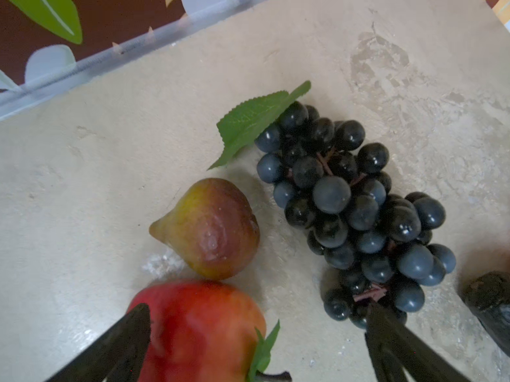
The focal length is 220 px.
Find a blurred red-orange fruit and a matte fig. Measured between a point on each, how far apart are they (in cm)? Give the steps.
Blurred red-orange fruit: pixel (200, 335), depth ~ 9.5 cm
Matte fig: pixel (206, 229), depth ~ 10.1 cm
Gap across the image ~ 4.2 cm
Depth gap = 10.1 - 9.5 = 0.6 cm
Total distance = sqrt(gap across the image**2 + depth gap**2) = sqrt(4.2**2 + 0.6**2) = 4.2 cm
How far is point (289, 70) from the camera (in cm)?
18.6
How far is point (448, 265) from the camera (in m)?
0.137
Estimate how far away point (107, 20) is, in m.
0.178
